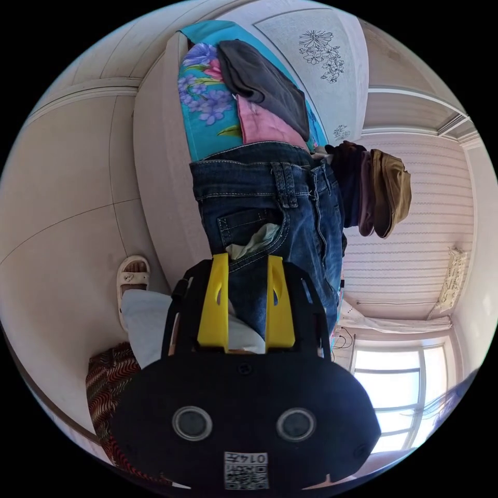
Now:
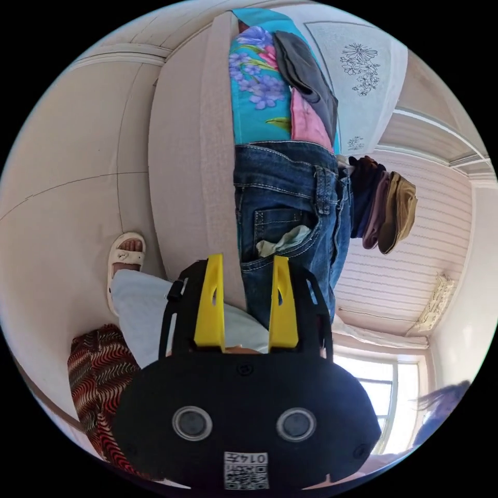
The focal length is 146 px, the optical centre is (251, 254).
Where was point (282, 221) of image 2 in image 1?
[247, 223]
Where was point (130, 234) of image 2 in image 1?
[133, 257]
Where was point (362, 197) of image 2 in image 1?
[347, 183]
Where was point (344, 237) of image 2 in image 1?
[332, 227]
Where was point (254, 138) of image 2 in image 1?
[208, 152]
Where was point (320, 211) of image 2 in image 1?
[285, 206]
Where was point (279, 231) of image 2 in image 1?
[247, 233]
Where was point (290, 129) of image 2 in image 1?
[241, 135]
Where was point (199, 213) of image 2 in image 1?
[181, 230]
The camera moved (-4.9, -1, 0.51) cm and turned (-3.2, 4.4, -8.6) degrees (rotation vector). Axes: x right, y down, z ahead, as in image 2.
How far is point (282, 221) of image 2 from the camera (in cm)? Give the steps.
Same point in image 1: (247, 223)
Lens distortion: small
Without the rotation = (247, 223) rotated by (3.2, -4.4, 8.6) degrees = (241, 213)
Disparity in x = 241 − 282 = -41 px
Pixels from centre = 241 − 251 = -10 px
Depth = (focal length × move right − pixels from centre × move ahead) / disparity = (146 × (-4.9) − (-10) × 0.51) / (-41) = (-715.4 − (-5.1)) / (-41) = -710.3 / (-41) = 17.3 cm
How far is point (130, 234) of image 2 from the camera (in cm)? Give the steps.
Same point in image 1: (133, 257)
Lens distortion: too large to triangulate
Estimated depth ≈ 40.6 cm
